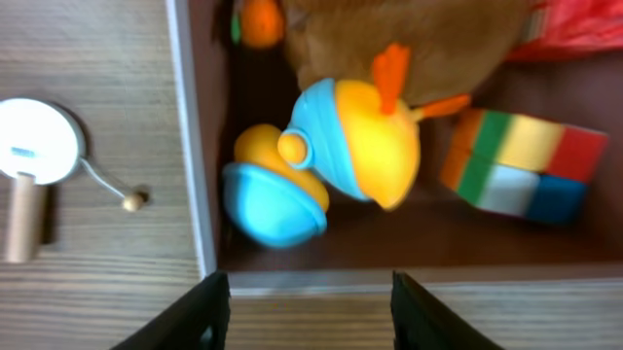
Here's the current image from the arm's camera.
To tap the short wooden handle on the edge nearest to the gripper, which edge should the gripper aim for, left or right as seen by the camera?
right

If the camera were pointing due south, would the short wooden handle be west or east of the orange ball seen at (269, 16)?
east

